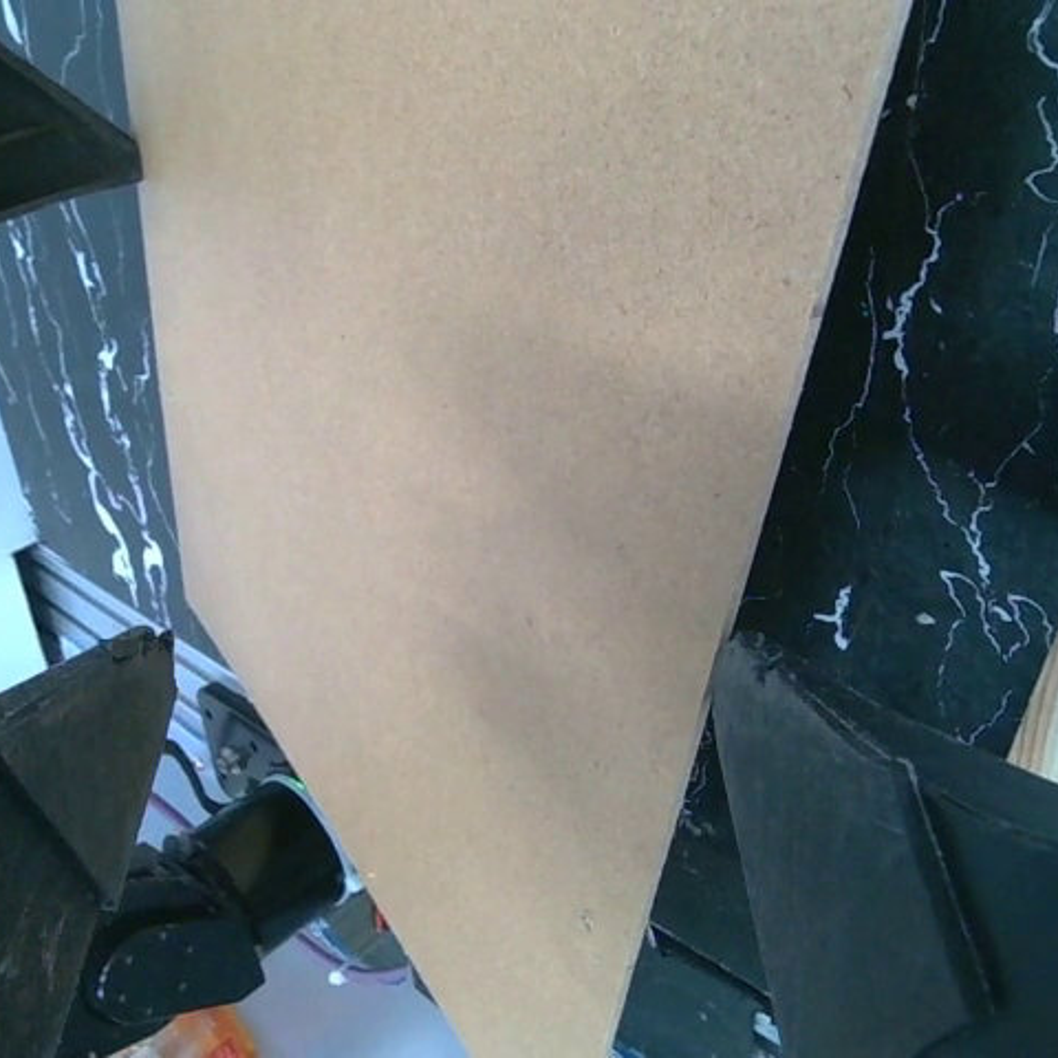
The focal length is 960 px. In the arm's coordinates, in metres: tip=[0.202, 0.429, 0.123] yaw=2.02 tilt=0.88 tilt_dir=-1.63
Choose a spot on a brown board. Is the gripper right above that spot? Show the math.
Brown board: at (499, 203)
Spot straight below the gripper: (739, 487)
Offset right in the picture ≈ -0.073 m
Offset up in the picture ≈ 0.049 m
Picture right, in the arm's axes = (cos(yaw), sin(yaw)) = (cos(2.02), sin(2.02)) = (-0.434, 0.901)
Picture up, in the arm's axes = (-sin(yaw), cos(yaw)) = (-0.901, -0.434)
Move = offset right × picture right + offset up × picture up = -0.073 × (-0.434, 0.901) + 0.049 × (-0.901, -0.434) = (-0.012, -0.087) m
New position = tip + move = (0.202, 0.429) + (-0.012, -0.087) = (0.190, 0.342) m
Length of the move = √((-0.012)² + (-0.087)²) = 0.088 m
Lined up (within 0.02 m)? 0.088 ≥ 0.02, so no
